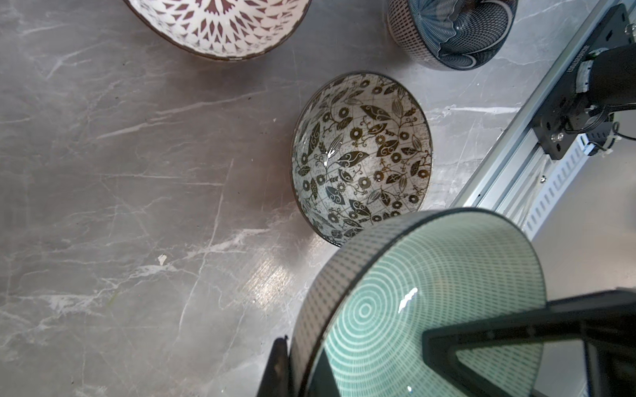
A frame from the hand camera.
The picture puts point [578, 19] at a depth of 346 mm.
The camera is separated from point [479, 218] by 101 mm.
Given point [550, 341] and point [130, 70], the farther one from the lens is point [130, 70].
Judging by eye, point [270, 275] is 225 mm from the camera.
